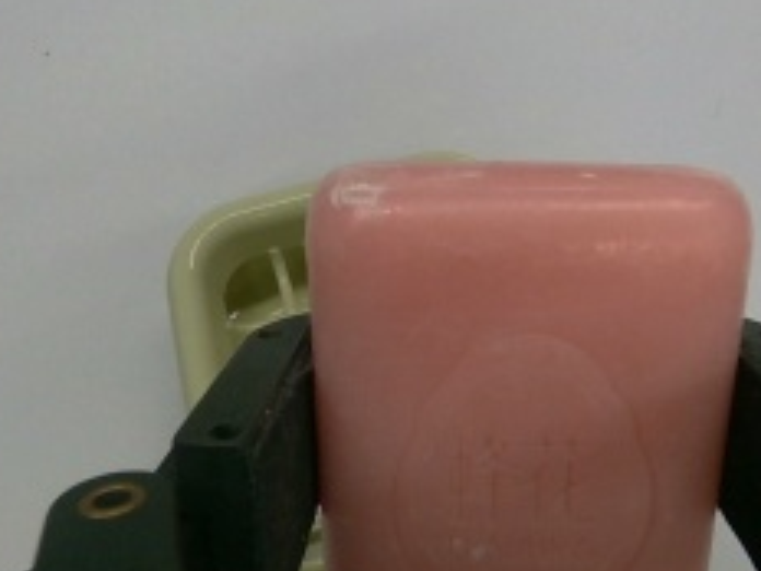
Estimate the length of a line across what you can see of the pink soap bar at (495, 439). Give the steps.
True span ≈ 4.8 cm
Endpoints: (323, 439), (723, 439)
Span in the image = 723 - 323 = 400 px
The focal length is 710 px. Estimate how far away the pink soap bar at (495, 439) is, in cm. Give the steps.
Distance from the camera = focal length * true span / span in the image = 710 * 4.8 / 400 = 8.5 cm
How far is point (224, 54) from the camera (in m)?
0.227
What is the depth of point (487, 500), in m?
0.082
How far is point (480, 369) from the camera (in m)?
0.079
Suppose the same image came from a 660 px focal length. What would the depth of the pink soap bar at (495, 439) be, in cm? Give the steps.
Distance from the camera = focal length * true span / span in the image = 660 * 4.8 / 400 = 7.9 cm
